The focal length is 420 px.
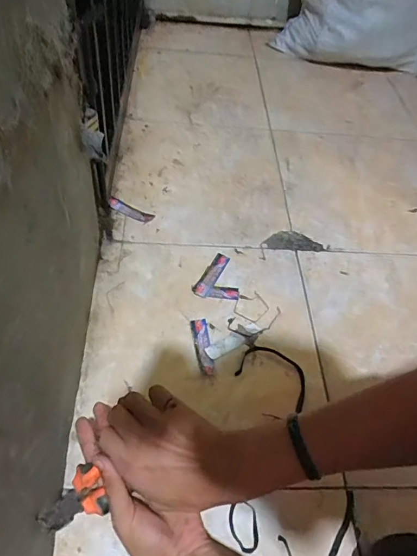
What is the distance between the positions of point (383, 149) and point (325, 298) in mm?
521

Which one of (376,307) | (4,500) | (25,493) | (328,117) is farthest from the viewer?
(328,117)

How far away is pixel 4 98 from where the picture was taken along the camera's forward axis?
0.27m

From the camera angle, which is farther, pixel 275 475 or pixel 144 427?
pixel 144 427

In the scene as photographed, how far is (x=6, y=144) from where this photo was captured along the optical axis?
276mm

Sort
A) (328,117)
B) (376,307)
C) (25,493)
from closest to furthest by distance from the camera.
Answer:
(25,493) → (376,307) → (328,117)

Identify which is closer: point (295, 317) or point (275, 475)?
point (275, 475)

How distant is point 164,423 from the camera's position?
0.41 m

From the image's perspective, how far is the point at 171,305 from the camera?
66.8cm

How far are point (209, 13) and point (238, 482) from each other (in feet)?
5.12

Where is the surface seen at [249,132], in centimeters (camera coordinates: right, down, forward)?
(9.9, -35.1, 101.4)

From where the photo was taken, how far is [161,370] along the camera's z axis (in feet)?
1.95

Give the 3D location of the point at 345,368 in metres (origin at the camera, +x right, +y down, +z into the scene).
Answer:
(0.204, 0.136, 0.628)

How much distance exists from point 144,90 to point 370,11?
25.34 inches

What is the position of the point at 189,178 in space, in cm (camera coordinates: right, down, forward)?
(-3.9, -20.5, 87.0)

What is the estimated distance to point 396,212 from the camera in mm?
864

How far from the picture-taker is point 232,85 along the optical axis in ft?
3.85

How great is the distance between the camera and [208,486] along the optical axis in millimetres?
384

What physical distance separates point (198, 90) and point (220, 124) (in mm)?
182

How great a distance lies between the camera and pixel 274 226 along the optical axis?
807 mm

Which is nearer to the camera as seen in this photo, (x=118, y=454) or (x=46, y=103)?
(x=46, y=103)

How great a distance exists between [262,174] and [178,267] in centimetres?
32.3

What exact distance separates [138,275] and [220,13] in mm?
1184
